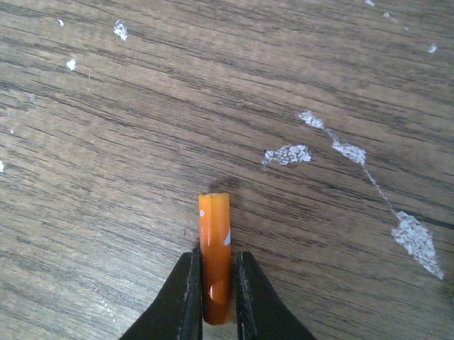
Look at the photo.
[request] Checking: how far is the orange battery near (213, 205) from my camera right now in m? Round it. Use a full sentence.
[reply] In this image, the depth of the orange battery is roughly 0.09 m.
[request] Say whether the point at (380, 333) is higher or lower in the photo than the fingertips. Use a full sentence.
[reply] The point at (380, 333) is lower in the photo.
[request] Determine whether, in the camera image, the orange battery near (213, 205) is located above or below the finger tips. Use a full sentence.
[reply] The orange battery near (213, 205) appears above the finger tips in the camera image.
